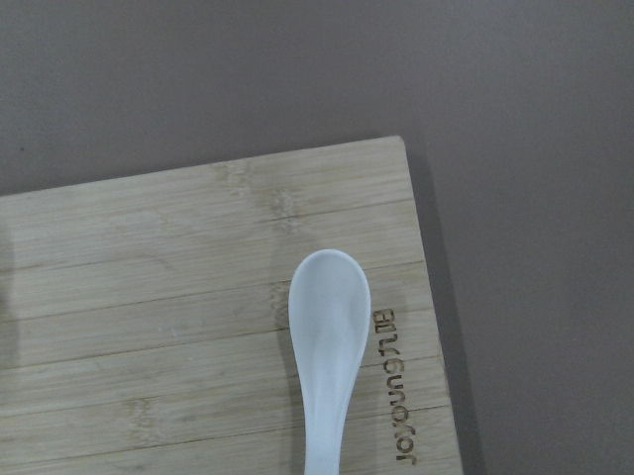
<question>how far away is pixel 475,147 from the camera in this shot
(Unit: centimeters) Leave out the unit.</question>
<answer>24.2</answer>
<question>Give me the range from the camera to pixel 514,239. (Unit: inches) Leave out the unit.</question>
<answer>9.3</answer>
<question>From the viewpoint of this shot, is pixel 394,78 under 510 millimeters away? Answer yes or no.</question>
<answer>Yes.</answer>
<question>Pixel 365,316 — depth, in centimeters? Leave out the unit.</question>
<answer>20.0</answer>
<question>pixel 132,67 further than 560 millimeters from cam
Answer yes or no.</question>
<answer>No.</answer>
